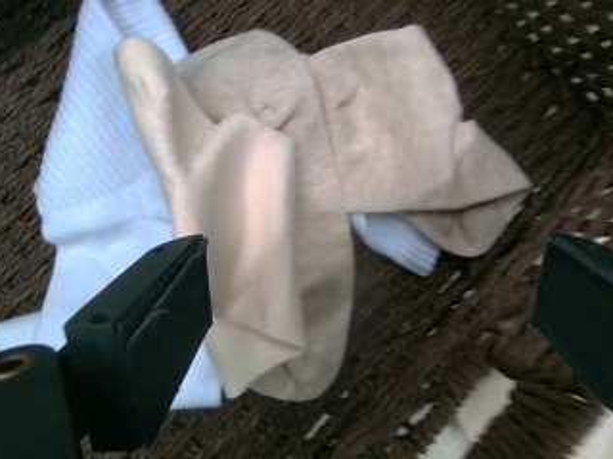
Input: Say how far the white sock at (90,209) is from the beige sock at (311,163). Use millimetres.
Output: 96
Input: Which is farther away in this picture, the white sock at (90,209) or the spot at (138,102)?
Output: white sock at (90,209)
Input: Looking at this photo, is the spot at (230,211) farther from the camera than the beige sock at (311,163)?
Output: no
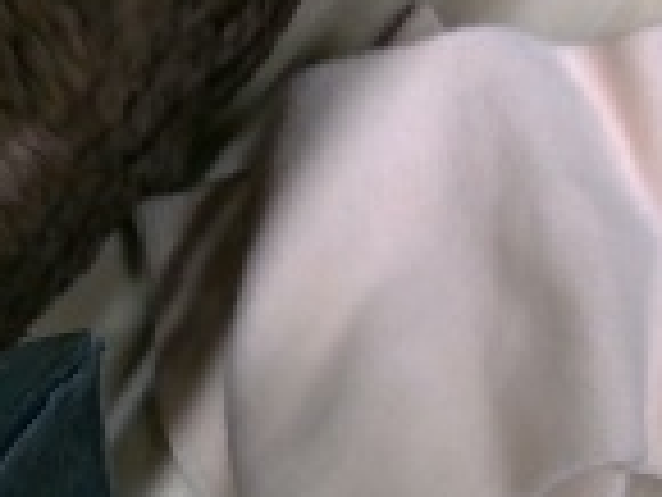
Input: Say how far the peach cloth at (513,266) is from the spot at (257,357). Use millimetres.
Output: 45
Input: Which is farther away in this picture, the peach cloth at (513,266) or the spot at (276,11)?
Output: spot at (276,11)
